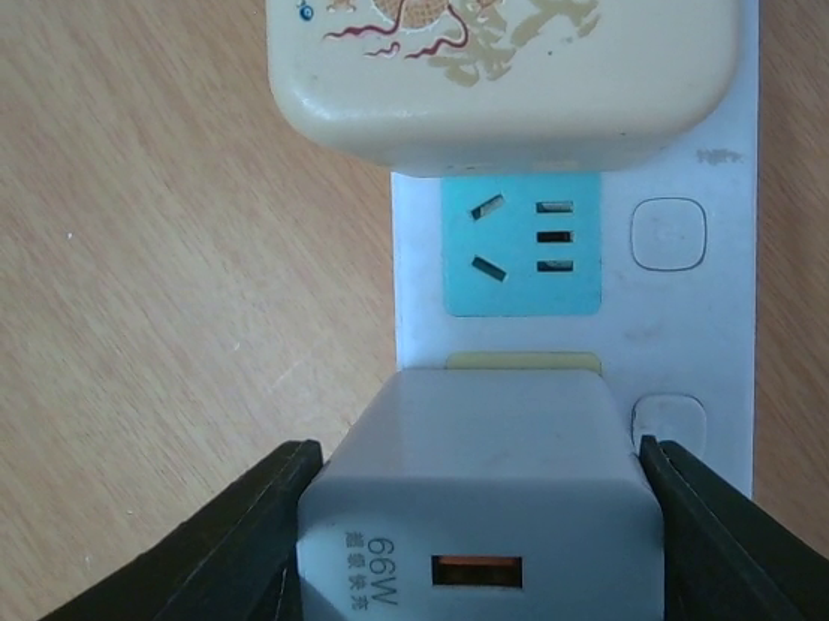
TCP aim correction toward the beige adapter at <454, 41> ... 3 millimeters to the left, then 66 millimeters up
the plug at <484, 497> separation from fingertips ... 18 millimeters
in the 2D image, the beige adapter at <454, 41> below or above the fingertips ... above
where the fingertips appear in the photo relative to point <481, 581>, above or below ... above
